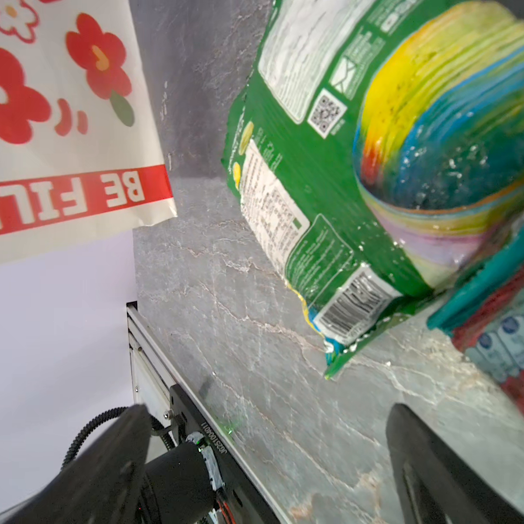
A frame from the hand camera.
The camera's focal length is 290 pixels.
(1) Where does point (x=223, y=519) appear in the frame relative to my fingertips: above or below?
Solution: below
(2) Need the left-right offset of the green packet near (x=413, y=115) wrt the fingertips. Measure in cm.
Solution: right by 4.3
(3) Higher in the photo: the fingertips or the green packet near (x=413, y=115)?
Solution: the green packet near (x=413, y=115)
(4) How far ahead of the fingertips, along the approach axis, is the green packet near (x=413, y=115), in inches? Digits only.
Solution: 1.2
